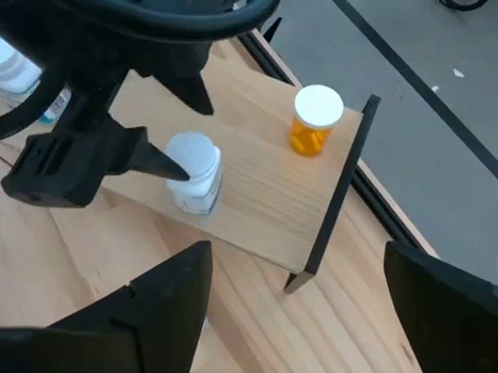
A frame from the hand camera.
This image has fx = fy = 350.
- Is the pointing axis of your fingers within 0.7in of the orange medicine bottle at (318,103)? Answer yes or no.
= No
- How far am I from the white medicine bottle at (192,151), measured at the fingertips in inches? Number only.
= 7.3
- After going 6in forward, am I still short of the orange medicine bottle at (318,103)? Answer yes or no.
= Yes
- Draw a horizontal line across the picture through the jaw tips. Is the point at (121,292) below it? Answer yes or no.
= Yes
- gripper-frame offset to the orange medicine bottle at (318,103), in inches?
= 1.3 to the right, 0.9 up, 9.0 forward
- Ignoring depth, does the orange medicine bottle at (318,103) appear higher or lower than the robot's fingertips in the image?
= Higher
